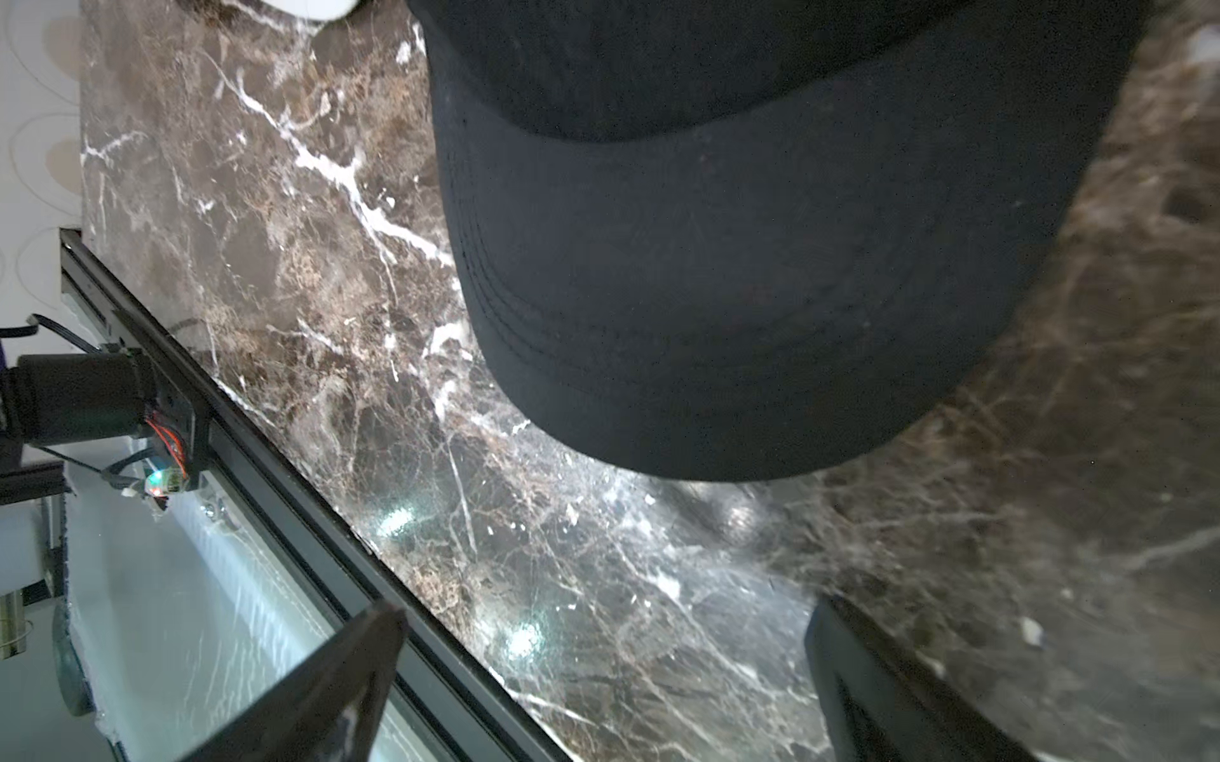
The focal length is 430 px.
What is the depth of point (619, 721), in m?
0.154
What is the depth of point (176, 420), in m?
0.322
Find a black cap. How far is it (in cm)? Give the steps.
Location: (654, 215)
Edge pixels: (451, 240), (1050, 240)
Apparent size = 1050 - 451 = 599 px
Real size ≈ 16.9 cm
Depth = focal length * real size / apparent size = 430 * 16.9 / 599 = 12.1 cm
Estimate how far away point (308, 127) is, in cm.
22.5
